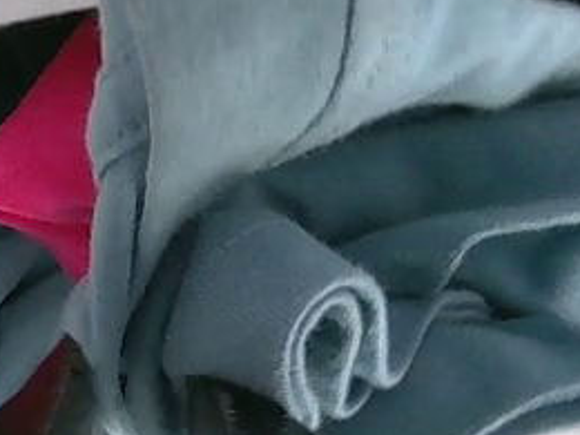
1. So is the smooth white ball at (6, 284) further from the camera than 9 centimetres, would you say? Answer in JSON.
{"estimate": null}
